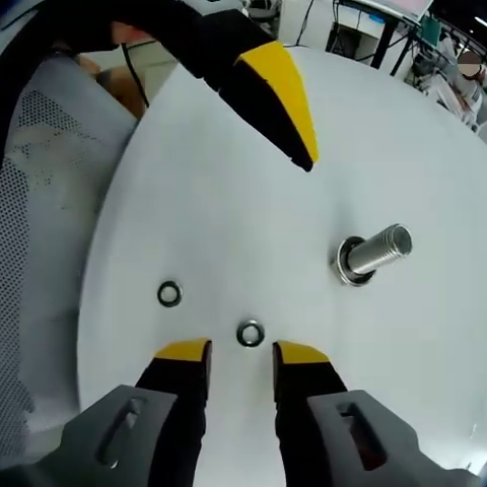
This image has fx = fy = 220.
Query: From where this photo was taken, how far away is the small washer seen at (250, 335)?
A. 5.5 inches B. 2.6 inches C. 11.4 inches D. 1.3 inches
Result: A
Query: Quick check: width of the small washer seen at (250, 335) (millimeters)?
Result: 19 millimeters
